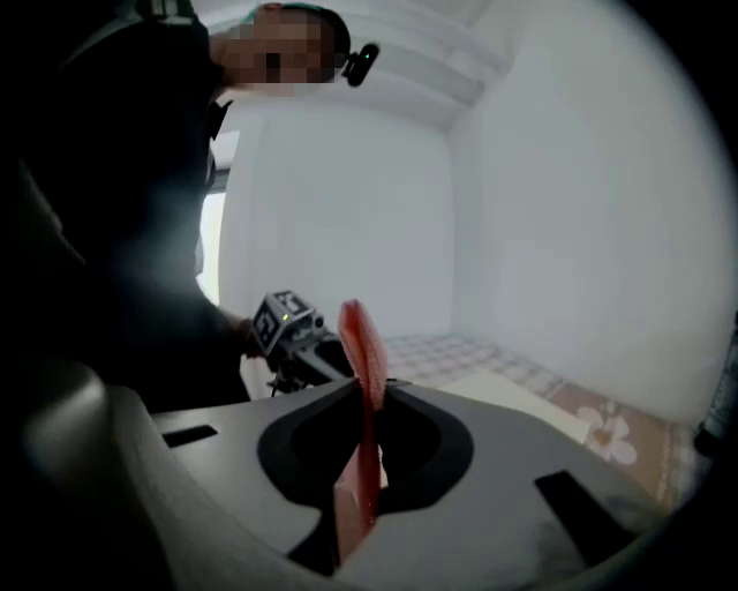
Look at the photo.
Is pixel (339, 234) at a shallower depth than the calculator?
Not in view.
Q: distance between pixel (306, 143) and pixel (243, 236) (cm)? Just the number.
49.4
At which pixel can you see the pink cloth, and how far away, in cm?
(364, 381), 9.6 cm
